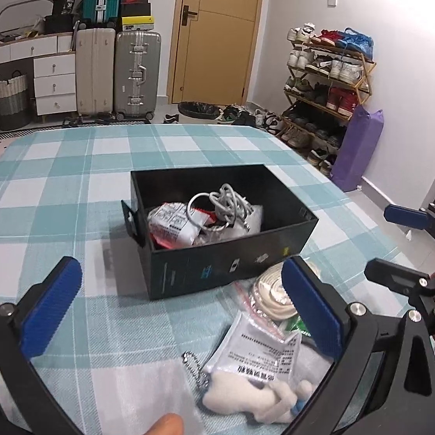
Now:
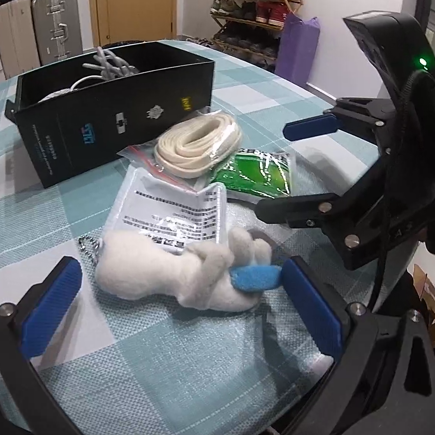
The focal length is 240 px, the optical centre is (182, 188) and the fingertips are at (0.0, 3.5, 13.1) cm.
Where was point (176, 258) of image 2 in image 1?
[259, 393]
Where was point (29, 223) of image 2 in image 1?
[135, 333]
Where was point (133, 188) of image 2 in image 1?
[240, 331]
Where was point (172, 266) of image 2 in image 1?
[256, 400]
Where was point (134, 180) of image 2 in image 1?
[240, 323]
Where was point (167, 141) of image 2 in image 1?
[265, 285]
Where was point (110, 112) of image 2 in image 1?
[231, 258]
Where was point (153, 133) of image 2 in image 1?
[253, 271]
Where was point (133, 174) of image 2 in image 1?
[239, 317]
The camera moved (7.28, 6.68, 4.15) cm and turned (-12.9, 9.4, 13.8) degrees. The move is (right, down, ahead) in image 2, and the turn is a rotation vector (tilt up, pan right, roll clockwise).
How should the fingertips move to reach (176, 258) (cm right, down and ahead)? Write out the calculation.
Same point in image 1: (259, 393)
Lens distortion: too large to triangulate
Estimated depth ≈ 11.9 cm
Right of the camera = (x - centre x) * depth / focal length = (176 - 182) * 11.9 / 240 = -0.3 cm
Down from the camera = (y - centre y) * depth / focal length = (258 - 188) * 11.9 / 240 = 3.5 cm
Offset = (right, down, depth) - fingertips = (-0.3, 3.5, 11.9) - (0.0, 3.5, 13.1) = (-0.3, 0.0, -1.2) cm
Would closing now pinch that exact spot? yes
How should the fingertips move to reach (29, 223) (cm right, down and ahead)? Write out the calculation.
Same point in image 1: (135, 333)
Lens distortion: too large to triangulate
Estimated depth ≈ 15.5 cm
Right of the camera ≈ -11.8 cm
Down from the camera ≈ 2.7 cm
Offset = (right, down, depth) - fingertips = (-11.8, 2.7, 15.5) - (0.0, 3.5, 13.1) = (-11.8, -0.8, 2.4) cm
Would closing now pinch that exact spot? no
